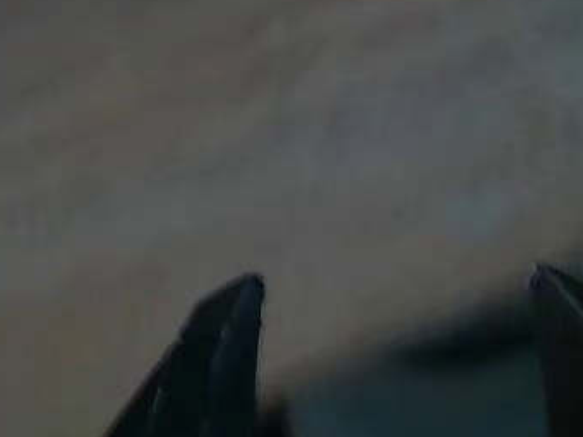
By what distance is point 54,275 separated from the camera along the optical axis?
246mm

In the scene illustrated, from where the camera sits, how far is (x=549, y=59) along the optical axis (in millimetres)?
298

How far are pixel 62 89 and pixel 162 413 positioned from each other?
11.92 inches

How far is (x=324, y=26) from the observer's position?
35.7cm

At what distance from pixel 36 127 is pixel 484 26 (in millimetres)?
216

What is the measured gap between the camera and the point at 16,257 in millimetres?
256

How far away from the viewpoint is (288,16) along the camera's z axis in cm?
37.2

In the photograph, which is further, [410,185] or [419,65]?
[419,65]

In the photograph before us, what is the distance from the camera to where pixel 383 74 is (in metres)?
0.311

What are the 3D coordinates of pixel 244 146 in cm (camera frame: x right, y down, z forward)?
(-1.9, -3.0, 28.7)

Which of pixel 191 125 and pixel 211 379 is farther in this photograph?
pixel 191 125

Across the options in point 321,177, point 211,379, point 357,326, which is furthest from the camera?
point 321,177

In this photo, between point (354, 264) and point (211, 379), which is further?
point (354, 264)

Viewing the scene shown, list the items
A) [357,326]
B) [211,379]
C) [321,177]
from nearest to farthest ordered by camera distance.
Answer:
[211,379] < [357,326] < [321,177]

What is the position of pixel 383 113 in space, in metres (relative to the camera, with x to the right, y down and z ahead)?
(0.038, -0.044, 0.288)

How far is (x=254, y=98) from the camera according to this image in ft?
1.031

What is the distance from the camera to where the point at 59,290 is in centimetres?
23.9

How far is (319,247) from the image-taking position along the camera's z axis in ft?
0.768

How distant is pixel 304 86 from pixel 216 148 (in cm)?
5.4

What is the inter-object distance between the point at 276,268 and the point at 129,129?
0.391 feet

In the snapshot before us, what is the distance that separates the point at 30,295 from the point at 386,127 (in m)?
0.146

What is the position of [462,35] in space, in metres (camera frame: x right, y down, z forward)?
(0.081, -0.088, 0.326)

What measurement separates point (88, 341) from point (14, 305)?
1.41 inches
